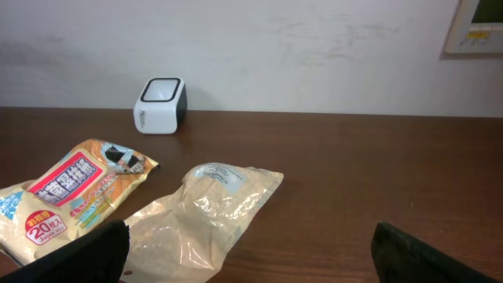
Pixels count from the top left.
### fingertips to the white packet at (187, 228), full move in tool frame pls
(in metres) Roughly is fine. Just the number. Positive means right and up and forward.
-0.07, -0.14, 0.15

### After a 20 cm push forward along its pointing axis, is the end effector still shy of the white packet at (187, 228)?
No.

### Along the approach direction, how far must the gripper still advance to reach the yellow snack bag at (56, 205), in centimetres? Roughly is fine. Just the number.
17

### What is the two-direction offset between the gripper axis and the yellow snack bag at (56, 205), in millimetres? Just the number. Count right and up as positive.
-231, -125

